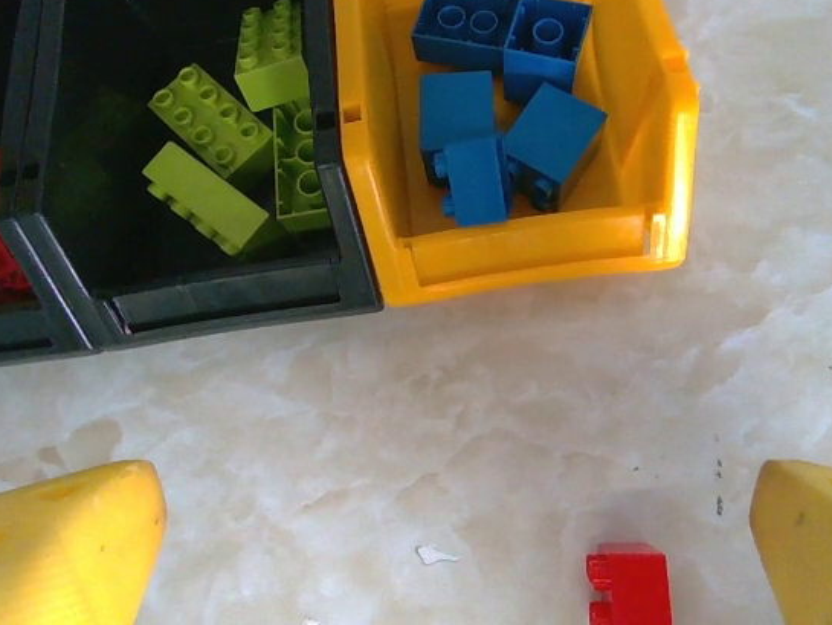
| the red brick side relative to gripper (left/right) | Right. |
| the yellow bin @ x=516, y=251 horizontal side vs hand | Right. |
| the red brick depth estimate | 0.199 meters. |
| hand-cam up/down offset from the gripper axis to the red brick | Down by 0.112 meters. |
